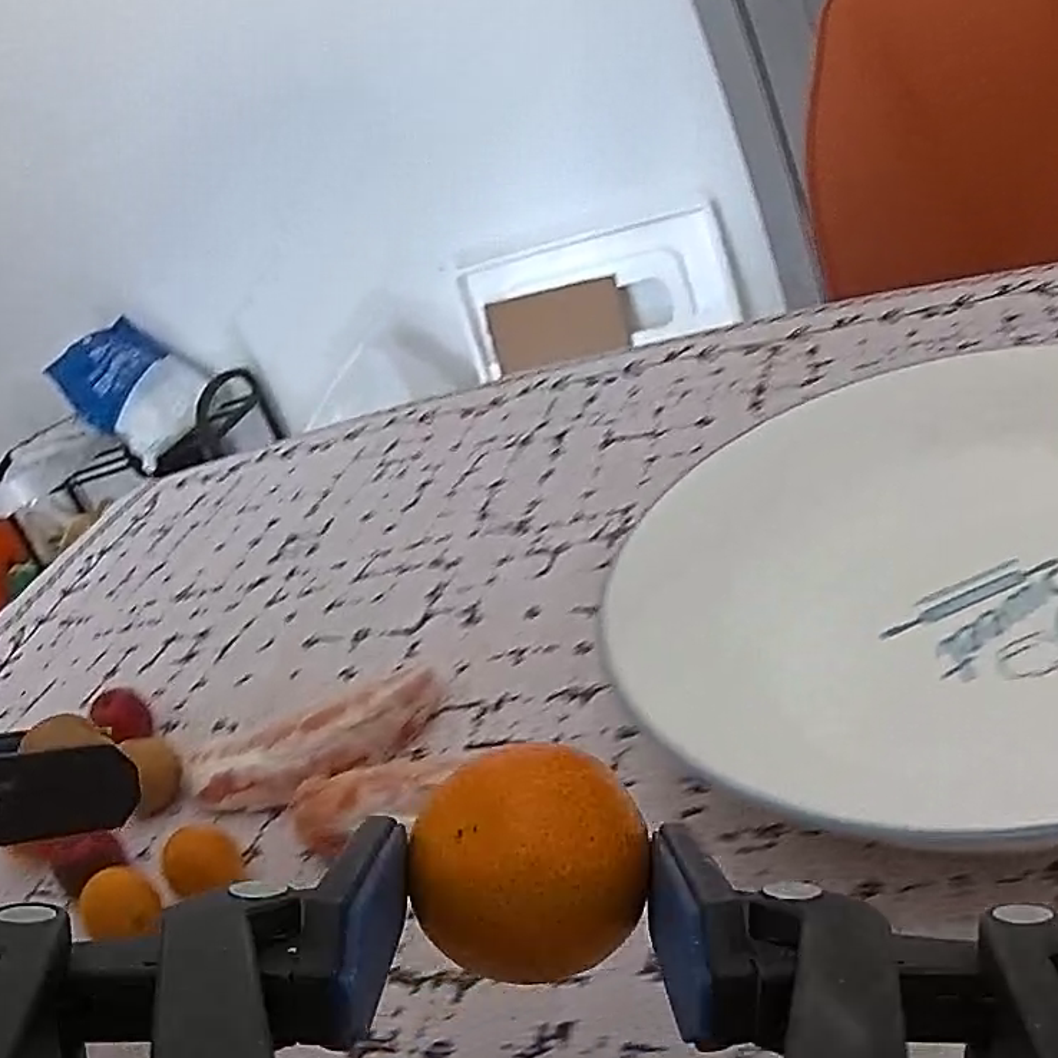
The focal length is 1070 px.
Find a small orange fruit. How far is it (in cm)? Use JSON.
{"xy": [531, 846], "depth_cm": 12.7}
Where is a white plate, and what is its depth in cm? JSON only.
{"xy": [1032, 594], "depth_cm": 26.4}
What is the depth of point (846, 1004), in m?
0.077
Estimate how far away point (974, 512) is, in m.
0.299
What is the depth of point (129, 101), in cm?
177.3
